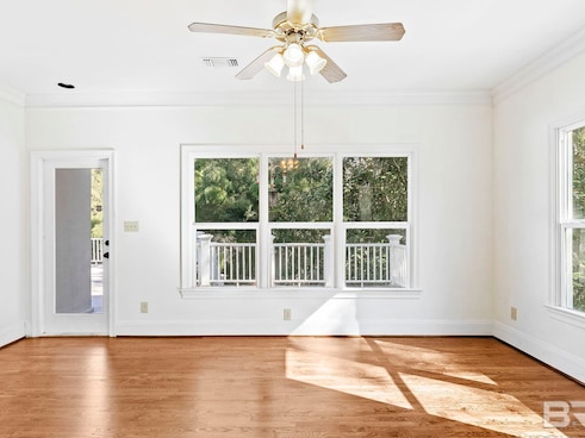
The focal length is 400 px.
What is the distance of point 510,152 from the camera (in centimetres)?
419

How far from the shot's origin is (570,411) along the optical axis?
2.67 meters

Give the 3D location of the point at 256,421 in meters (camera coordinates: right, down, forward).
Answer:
(-0.22, 1.26, 2.47)

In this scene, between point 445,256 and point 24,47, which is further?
point 445,256

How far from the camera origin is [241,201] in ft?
14.9

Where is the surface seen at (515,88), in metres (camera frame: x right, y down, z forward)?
(2.19, -1.28, 4.07)

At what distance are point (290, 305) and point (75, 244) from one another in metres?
2.52

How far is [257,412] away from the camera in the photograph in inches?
102

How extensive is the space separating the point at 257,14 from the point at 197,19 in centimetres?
44

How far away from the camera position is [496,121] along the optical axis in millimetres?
4459

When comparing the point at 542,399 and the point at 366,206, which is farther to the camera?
the point at 366,206

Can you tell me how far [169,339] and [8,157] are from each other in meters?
2.55

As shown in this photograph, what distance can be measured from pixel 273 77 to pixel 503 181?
8.58 ft

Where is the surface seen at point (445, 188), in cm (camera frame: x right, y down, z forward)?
(167, -33, 449)

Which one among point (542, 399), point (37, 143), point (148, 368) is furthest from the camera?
point (37, 143)

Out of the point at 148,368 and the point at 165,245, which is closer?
the point at 148,368

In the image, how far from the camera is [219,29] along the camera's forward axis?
7.39 ft

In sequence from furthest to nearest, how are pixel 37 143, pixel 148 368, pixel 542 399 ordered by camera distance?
pixel 37 143
pixel 148 368
pixel 542 399

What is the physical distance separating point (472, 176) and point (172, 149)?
10.9ft

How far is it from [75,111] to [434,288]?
4.42 metres

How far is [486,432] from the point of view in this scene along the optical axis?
2382 millimetres

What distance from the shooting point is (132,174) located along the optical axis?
14.5ft

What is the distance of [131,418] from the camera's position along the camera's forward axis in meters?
2.50
